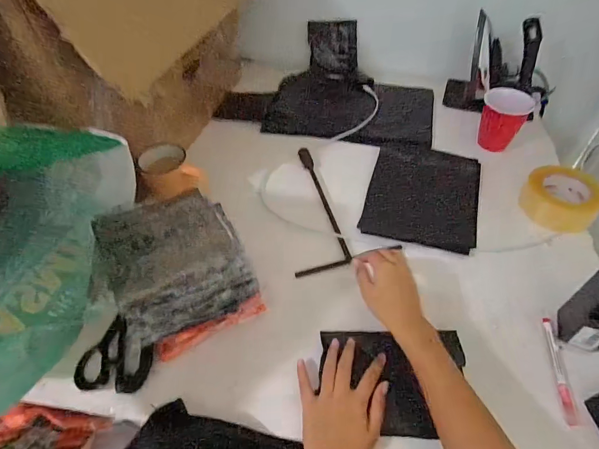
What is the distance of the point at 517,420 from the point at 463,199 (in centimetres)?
35.7

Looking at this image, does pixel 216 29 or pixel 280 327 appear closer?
pixel 280 327

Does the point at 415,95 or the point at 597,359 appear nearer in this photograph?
the point at 597,359

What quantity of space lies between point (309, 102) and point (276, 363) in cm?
61.2

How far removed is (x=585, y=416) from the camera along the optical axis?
15.93 inches

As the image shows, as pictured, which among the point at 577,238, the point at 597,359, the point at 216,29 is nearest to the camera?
the point at 597,359

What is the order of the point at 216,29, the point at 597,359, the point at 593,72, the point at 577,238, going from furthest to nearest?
the point at 593,72
the point at 216,29
the point at 577,238
the point at 597,359

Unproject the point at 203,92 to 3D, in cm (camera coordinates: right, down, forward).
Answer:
(-20.1, -28.3, 79.6)

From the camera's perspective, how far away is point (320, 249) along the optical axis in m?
0.589

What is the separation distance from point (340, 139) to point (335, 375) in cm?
51.6

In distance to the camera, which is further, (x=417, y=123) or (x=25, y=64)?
(x=417, y=123)

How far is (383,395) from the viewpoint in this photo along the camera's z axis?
42.4 centimetres

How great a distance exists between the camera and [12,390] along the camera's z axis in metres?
0.356

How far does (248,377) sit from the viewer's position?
1.594 feet

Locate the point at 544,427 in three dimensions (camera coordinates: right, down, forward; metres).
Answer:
(0.292, 0.242, 0.403)

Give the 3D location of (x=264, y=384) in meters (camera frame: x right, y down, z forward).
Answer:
(-0.044, 0.208, 0.478)

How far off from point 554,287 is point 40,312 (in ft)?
2.350

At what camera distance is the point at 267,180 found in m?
0.716

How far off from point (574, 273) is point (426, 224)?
0.793 feet

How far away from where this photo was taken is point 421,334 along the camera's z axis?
0.393 metres

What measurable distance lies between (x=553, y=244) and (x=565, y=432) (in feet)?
0.989

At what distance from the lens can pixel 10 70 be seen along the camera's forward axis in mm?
459

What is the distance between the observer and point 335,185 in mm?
697
